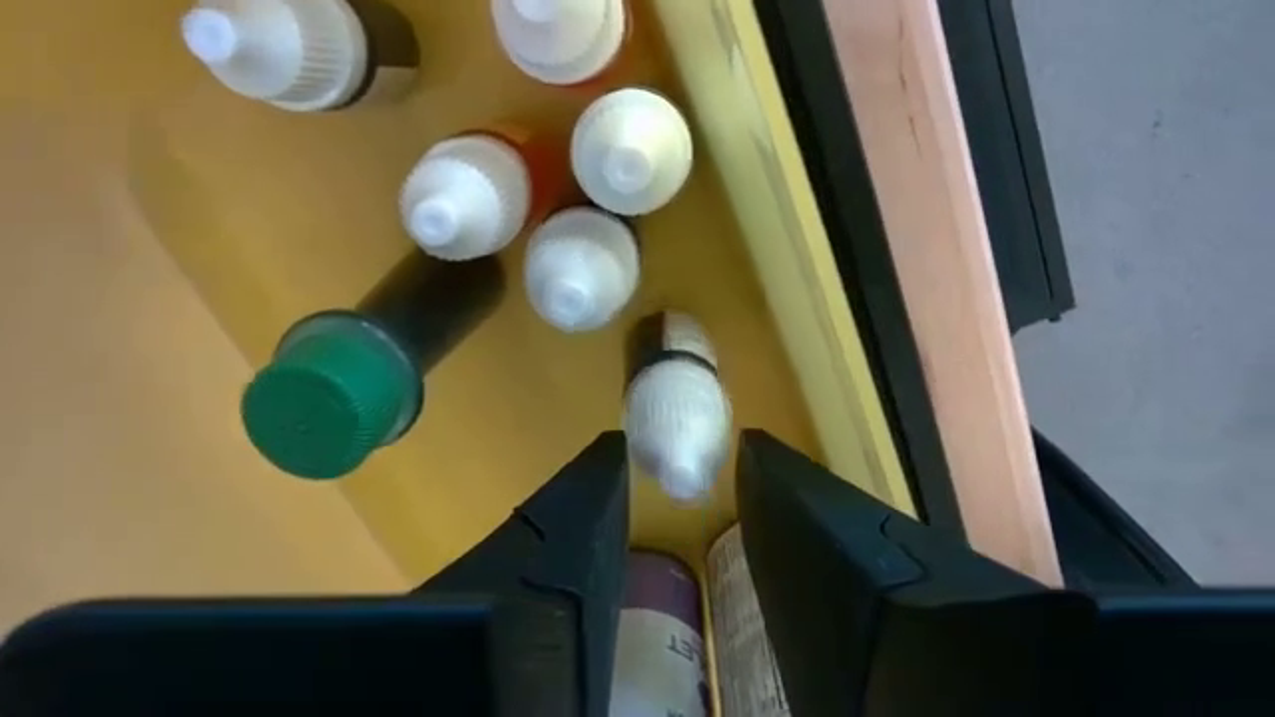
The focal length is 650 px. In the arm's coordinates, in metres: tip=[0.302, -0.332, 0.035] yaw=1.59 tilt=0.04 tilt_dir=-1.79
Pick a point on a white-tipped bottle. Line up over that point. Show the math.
White-tipped bottle: at (676, 407)
Going straight down, the gripper lands at: (695, 464)
Gap right in the picture: about -0.004 m
Gap up in the picture: about 0.011 m
Picture right, in the arm's axes = (cos(yaw), sin(yaw)) = (cos(1.59), sin(1.59)) = (-0.019, 1.000)
Picture up, in the arm's axes = (-sin(yaw), cos(yaw)) = (-1.000, -0.019)
Move = gap right * picture right + gap up * picture up = -0.004 * (-0.019, 1.000) + 0.011 * (-1.000, -0.019) = (-0.011, -0.004) m
Goal = tip + move = (0.302, -0.332) + (-0.011, -0.004) = (0.291, -0.336) m
Length of the move = sqrt((-0.011)^2 + (-0.004)^2) = 0.012 m
Lined up before the move (within 0.02 m)? 0.012 < 0.02, so yes
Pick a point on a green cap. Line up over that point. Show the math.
Green cap: at (321, 407)
Going straight down, the gripper lands at: (695, 464)
Gap right in the picture: about -0.046 m
Gap up in the picture: about 0.023 m
Picture right, in the arm's axes = (cos(yaw), sin(yaw)) = (cos(1.59), sin(1.59)) = (-0.019, 1.000)
Picture up, in the arm's axes = (-sin(yaw), cos(yaw)) = (-1.000, -0.019)
Move = gap right * picture right + gap up * picture up = -0.046 * (-0.019, 1.000) + 0.023 * (-1.000, -0.019) = (-0.022, -0.046) m
Goal = tip + move = (0.302, -0.332) + (-0.022, -0.046) = (0.280, -0.378) m
Length of the move = sqrt((-0.022)^2 + (-0.046)^2) = 0.051 m
Lined up before the move (within 0.02 m)? 0.051 >= 0.02, so no
